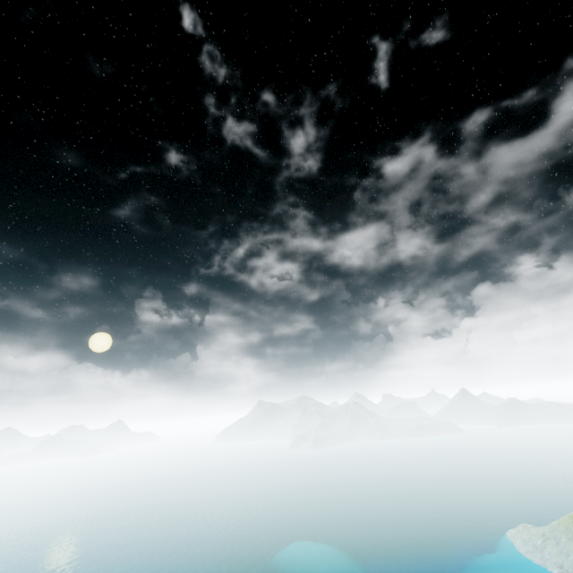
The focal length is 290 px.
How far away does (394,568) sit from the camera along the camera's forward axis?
7469cm

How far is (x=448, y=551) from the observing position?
262 ft

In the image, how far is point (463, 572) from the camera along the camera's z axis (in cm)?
6525

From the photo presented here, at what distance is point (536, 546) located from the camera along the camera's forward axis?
63062 millimetres

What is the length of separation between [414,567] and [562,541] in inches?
1368

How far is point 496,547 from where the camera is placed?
7362cm

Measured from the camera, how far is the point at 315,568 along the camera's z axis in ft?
231

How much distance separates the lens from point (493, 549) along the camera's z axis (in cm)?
7475

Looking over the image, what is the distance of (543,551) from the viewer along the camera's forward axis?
60781mm

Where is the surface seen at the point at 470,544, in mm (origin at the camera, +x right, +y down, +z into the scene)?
(50853, 71392, 79188)

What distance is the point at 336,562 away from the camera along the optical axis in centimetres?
7169

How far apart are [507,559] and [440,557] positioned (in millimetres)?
20310

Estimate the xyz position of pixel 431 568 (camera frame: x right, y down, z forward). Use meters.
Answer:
(36.21, 70.52, 71.75)

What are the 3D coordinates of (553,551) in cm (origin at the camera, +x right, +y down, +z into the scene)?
(5539, 5483, 5938)

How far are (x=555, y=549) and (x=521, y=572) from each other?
28.1 ft
